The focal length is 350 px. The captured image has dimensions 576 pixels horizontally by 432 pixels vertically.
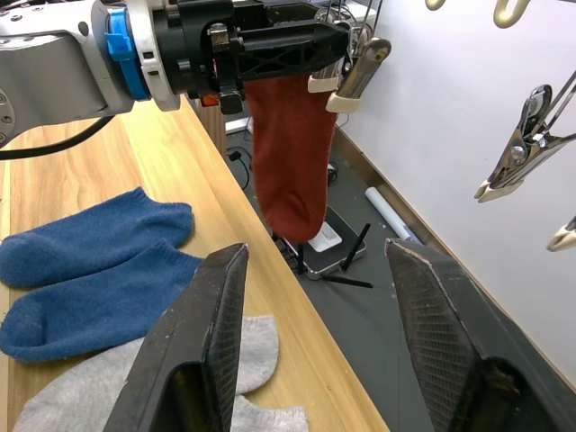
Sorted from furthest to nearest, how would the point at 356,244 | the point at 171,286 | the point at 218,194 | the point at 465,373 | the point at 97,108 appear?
the point at 356,244
the point at 218,194
the point at 171,286
the point at 97,108
the point at 465,373

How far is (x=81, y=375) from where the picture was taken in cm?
26.5

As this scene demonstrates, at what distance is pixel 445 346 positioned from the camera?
67mm

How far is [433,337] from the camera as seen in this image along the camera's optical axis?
72 mm

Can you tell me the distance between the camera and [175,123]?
541 mm

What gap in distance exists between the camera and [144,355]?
0.061 m

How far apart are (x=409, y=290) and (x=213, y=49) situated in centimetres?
17.0

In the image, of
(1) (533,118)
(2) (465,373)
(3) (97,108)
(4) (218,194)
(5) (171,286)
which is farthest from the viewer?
(4) (218,194)

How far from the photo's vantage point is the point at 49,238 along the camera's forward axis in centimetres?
34.5

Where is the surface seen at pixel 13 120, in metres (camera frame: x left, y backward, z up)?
(0.159, -0.202, 0.053)

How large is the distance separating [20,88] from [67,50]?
34mm

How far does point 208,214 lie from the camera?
1.335 ft

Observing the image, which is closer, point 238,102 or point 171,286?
point 238,102

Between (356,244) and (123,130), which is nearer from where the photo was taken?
(123,130)

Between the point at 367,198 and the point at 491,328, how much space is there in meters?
1.307

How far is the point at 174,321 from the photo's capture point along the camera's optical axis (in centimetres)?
6.7

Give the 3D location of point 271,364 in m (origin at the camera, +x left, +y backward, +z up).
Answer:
(0.014, -0.289, -0.125)

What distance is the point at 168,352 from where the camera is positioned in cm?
6.1

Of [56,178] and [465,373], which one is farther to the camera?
[56,178]

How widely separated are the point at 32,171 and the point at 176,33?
359 mm

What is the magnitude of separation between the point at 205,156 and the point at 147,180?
0.281ft

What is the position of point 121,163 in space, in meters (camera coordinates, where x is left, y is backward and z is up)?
(0.220, -0.461, 0.065)
